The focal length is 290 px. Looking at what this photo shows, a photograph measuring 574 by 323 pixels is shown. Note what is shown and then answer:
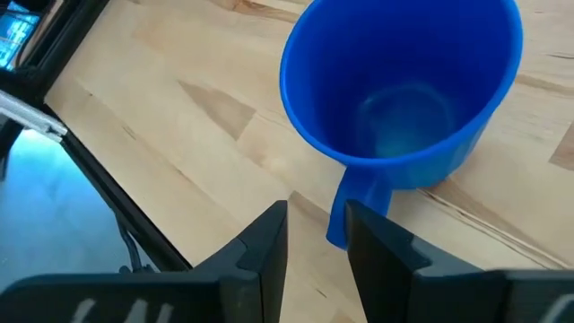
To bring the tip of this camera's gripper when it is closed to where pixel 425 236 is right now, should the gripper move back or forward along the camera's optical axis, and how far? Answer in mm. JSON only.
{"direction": "forward", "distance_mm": 56}

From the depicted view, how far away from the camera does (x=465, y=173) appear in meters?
0.17

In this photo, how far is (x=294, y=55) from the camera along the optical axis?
0.13m

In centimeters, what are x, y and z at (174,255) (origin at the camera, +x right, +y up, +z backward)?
(-9.5, -7.6, -23.5)

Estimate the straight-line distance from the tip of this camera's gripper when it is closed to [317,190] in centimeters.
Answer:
9.2

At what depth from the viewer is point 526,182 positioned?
0.15m

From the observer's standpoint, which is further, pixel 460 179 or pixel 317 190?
pixel 317 190

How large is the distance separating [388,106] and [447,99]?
0.03 m

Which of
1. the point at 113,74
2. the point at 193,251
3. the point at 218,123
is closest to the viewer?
the point at 193,251

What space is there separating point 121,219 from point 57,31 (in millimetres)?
343

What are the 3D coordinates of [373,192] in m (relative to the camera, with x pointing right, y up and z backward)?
(0.035, -0.013, -0.124)

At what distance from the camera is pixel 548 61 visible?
165mm

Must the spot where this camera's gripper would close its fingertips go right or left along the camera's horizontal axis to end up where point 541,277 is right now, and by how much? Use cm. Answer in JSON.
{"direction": "right", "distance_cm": 2.0}

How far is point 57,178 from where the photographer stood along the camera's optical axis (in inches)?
13.50

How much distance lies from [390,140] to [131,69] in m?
0.32

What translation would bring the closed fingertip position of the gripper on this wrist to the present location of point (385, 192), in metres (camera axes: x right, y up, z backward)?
(0.033, 0.005, -0.024)

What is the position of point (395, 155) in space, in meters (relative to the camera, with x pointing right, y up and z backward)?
(0.065, 0.004, -0.180)

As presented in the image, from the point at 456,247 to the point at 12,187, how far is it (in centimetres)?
51.4

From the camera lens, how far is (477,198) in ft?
0.53

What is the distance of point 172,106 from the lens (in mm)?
293

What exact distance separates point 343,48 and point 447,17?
0.05 metres

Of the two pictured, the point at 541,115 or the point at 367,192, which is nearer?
the point at 367,192

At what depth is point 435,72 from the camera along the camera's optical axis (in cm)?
16.4

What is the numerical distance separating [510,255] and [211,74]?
26.8cm

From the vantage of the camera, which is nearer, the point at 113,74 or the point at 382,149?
the point at 382,149

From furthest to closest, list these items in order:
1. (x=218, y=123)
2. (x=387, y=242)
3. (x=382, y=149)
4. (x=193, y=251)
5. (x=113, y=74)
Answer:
(x=113, y=74), (x=218, y=123), (x=193, y=251), (x=382, y=149), (x=387, y=242)

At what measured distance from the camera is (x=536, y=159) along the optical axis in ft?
0.51
